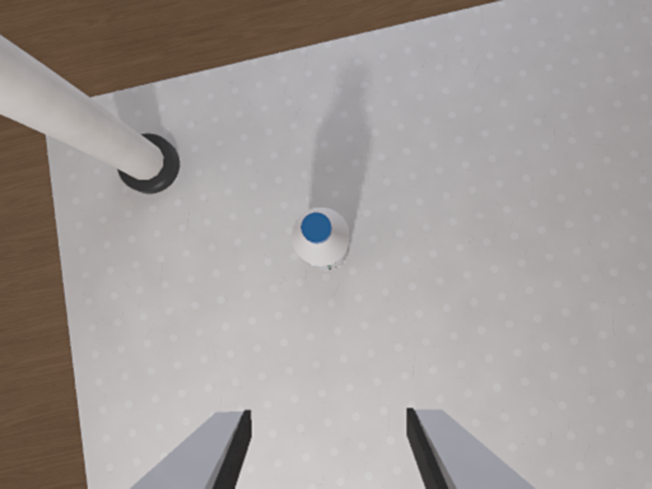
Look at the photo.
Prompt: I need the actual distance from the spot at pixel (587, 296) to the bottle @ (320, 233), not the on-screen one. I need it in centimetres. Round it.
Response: 41

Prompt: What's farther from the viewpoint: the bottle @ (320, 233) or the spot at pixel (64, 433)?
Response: spot at pixel (64, 433)

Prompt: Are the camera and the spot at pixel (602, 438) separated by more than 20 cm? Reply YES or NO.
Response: YES

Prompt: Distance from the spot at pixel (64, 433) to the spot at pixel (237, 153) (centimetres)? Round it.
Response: 144

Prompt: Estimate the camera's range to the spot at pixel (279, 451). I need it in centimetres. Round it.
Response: 52

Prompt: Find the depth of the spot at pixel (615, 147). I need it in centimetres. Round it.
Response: 55

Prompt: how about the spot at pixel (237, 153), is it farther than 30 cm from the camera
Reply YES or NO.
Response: YES

